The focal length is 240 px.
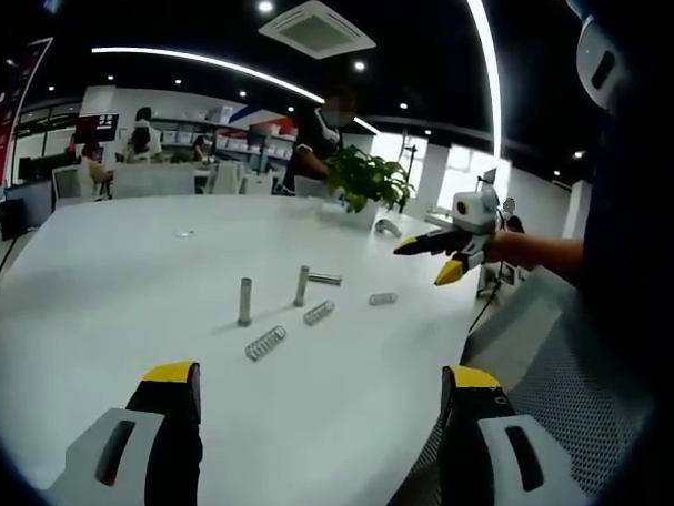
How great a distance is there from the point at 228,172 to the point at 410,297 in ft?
9.021

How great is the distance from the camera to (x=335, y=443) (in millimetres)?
139

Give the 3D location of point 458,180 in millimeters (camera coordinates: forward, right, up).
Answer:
(4267, 2528, 1515)

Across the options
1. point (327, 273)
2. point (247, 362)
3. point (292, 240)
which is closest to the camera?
point (247, 362)

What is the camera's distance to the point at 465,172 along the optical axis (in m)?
4.153

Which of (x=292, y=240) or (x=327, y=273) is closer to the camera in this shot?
(x=327, y=273)

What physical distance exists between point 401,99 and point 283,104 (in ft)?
8.241

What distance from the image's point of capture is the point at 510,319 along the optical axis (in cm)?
27.7

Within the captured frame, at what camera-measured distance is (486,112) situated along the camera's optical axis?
112.38 inches

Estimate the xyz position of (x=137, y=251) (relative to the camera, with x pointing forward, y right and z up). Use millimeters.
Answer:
(332, -384, 6)

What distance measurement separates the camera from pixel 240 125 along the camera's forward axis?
4189 millimetres

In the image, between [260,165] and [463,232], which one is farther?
[260,165]

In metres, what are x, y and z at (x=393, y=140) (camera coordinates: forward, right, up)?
(4.992, 1.357, 2.659)

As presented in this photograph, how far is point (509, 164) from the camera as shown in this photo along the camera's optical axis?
3.579 metres

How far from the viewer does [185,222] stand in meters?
0.565

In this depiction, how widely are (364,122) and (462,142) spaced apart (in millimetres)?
2354

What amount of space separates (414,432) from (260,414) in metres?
0.136

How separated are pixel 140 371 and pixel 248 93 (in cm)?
539.3

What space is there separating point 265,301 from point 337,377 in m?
0.153

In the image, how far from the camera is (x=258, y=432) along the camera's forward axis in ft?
0.435

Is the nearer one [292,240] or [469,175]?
[292,240]

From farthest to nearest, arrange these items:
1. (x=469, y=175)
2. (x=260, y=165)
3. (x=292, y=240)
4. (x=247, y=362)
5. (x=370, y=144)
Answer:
(x=370, y=144), (x=469, y=175), (x=260, y=165), (x=292, y=240), (x=247, y=362)

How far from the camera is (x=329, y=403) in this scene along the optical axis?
17.8 centimetres
